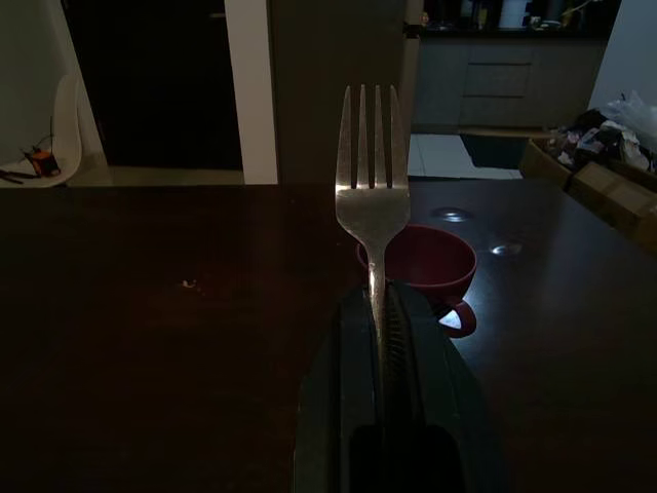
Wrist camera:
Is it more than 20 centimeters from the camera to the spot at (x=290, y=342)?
Yep.
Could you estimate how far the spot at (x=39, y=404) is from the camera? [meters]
I'd estimate 0.283 meters.
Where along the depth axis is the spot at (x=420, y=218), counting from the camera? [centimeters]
It's about 51.6 centimeters away.
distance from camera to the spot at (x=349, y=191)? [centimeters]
About 12.9 centimeters from the camera.
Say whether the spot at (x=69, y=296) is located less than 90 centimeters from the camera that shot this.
Yep.
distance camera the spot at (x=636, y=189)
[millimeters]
Maybe 1218 millimeters.
